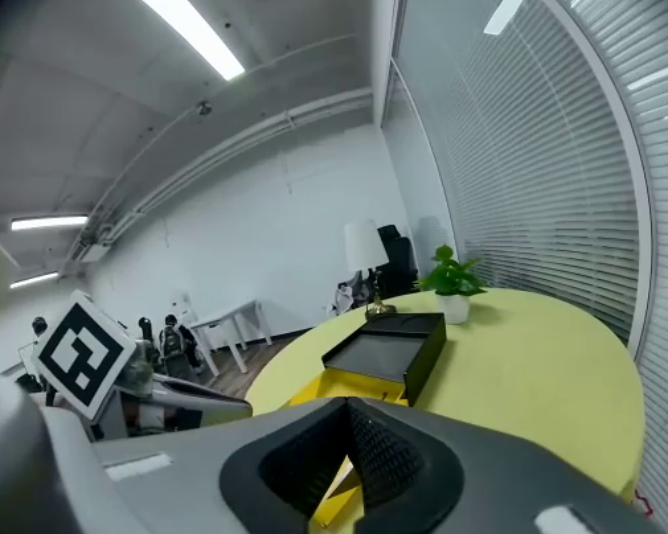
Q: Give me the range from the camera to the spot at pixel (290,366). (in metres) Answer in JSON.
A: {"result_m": 0.56}
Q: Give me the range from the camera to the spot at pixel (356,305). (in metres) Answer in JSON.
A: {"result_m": 2.34}
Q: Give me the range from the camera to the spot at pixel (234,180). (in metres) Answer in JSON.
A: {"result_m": 2.80}
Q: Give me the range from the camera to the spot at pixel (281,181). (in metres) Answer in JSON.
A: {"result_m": 2.70}
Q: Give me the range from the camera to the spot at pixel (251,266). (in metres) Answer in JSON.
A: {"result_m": 2.87}
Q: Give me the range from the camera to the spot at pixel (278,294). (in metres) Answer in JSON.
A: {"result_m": 2.85}
